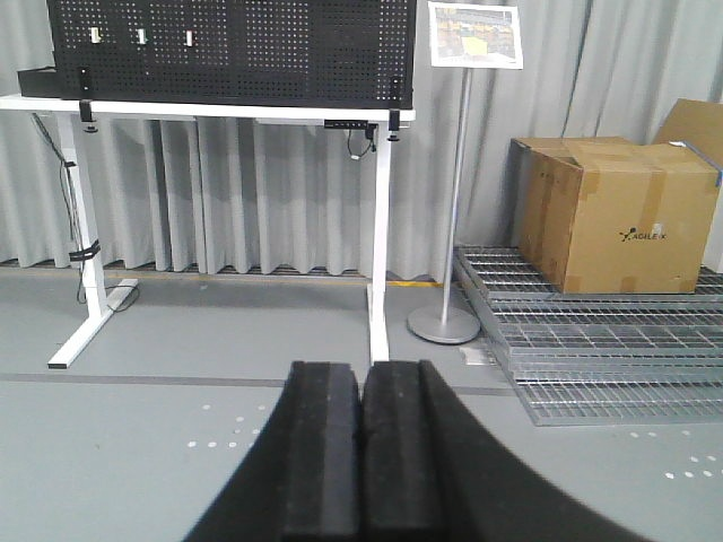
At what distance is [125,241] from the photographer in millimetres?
2509

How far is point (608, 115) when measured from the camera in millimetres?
2454

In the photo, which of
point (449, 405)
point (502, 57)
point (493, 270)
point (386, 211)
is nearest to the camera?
point (449, 405)

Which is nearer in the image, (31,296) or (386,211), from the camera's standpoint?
(386,211)

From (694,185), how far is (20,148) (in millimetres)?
2589

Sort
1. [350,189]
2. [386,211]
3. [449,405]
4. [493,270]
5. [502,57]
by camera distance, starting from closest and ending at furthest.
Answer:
1. [449,405]
2. [502,57]
3. [386,211]
4. [493,270]
5. [350,189]

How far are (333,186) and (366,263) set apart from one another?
38.6cm

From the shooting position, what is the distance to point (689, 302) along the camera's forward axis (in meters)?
2.03

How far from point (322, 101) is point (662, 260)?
4.237ft

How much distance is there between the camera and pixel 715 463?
148.7 centimetres

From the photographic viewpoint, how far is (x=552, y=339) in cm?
185.2

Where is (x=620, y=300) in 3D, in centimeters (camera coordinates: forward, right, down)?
(200.7, 93.1, 16.8)

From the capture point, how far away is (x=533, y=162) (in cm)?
224.2

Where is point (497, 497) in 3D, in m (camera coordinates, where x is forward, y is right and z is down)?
(0.074, 0.018, 0.032)

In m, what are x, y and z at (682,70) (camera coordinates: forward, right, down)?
(2.306, 1.324, -0.752)

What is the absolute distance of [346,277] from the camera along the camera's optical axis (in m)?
2.56

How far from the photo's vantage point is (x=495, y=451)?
3.41 inches

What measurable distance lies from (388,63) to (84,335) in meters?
1.41

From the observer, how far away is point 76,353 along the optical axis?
6.246 feet

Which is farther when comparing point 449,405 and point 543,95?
point 543,95

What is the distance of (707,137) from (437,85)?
102.7cm

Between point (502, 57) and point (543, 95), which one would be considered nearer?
point (502, 57)

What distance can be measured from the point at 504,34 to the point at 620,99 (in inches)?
36.36
